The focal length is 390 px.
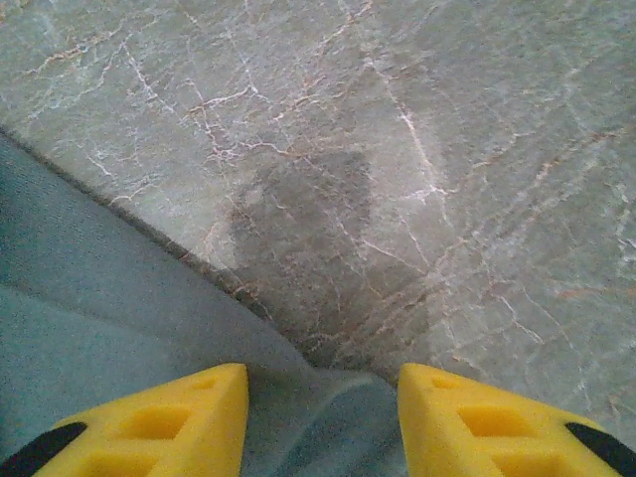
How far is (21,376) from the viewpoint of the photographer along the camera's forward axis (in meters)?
0.106

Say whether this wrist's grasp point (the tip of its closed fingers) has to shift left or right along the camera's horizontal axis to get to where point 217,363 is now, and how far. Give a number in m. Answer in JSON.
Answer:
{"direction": "left", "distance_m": 0.028}

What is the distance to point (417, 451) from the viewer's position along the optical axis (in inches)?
3.00

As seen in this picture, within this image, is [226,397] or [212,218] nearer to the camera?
[226,397]

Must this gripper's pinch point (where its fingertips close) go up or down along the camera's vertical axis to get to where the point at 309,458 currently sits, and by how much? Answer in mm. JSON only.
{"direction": "down", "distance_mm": 24}

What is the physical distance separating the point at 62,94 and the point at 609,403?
174 millimetres

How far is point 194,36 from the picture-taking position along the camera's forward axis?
3.90 inches

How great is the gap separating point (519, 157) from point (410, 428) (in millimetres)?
74

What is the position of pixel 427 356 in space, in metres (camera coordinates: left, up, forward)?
(-0.030, -0.034, 0.109)

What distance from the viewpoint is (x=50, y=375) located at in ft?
0.343

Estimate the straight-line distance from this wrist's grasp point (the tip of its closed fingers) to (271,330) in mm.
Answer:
20

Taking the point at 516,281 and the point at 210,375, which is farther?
the point at 516,281

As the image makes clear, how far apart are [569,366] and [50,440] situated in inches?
4.89

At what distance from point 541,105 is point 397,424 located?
0.306 feet

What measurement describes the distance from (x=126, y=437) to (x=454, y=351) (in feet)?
0.273

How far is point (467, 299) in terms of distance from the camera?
108 millimetres

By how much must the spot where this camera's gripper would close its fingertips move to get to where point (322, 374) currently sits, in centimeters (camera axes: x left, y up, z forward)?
(0.0, -0.2, 1.1)

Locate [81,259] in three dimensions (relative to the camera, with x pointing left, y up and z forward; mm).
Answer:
(64, -7, 103)

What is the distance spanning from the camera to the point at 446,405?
0.070 metres

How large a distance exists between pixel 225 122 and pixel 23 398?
3.71 inches

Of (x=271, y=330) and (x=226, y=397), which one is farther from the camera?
(x=271, y=330)

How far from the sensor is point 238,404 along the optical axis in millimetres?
84

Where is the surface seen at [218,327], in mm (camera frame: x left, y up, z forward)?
(27, -24, 102)

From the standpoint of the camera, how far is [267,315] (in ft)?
0.352

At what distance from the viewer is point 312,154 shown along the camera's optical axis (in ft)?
0.337
